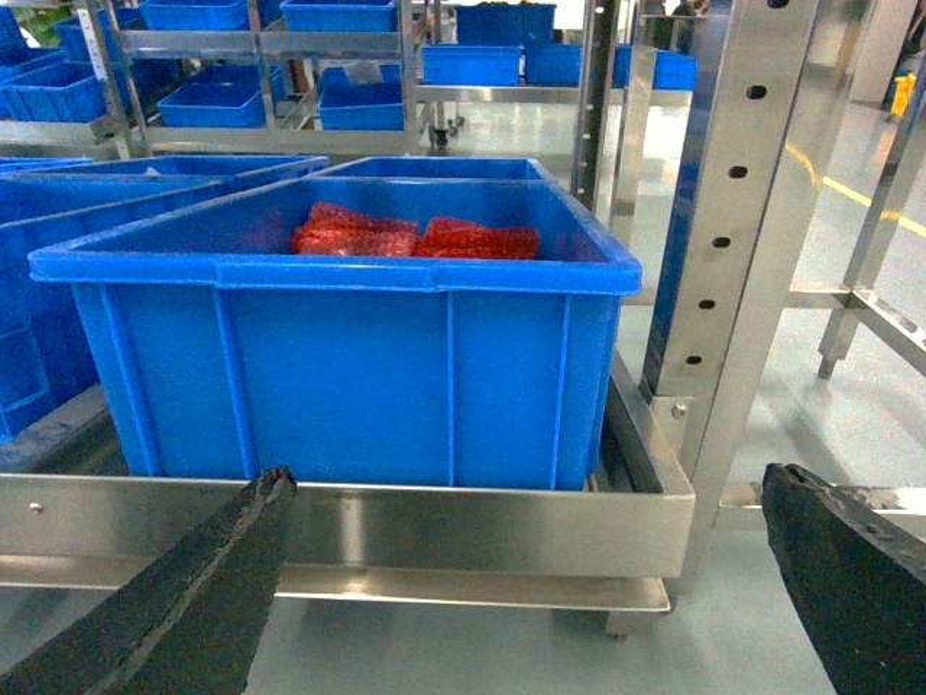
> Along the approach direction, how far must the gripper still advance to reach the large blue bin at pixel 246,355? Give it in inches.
8.8in
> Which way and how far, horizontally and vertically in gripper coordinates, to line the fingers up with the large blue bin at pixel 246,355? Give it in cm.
14.8cm to the left and 10.2cm down
